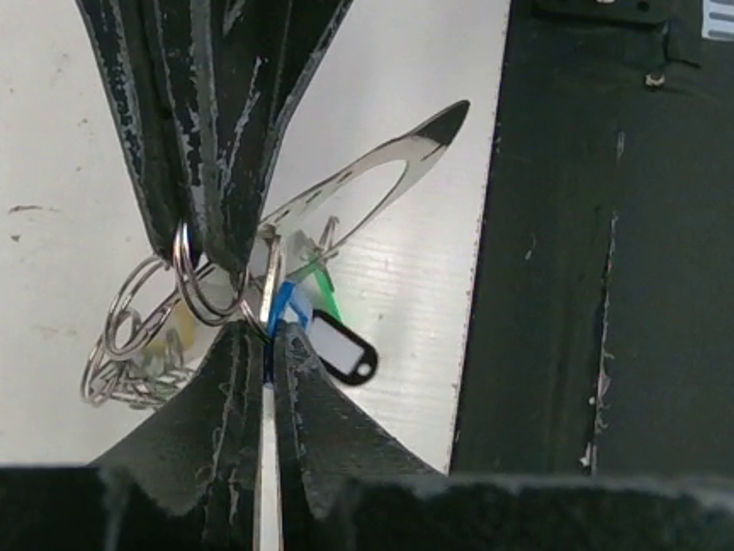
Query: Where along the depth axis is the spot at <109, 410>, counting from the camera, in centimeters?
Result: about 34.6 cm
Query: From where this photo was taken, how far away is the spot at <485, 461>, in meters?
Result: about 0.347 m
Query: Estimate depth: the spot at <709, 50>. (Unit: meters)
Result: about 0.402 m
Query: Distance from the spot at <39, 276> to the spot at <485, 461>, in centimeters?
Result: about 23.5 cm
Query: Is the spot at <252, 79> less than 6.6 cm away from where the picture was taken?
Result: no
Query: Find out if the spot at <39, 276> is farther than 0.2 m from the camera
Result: yes
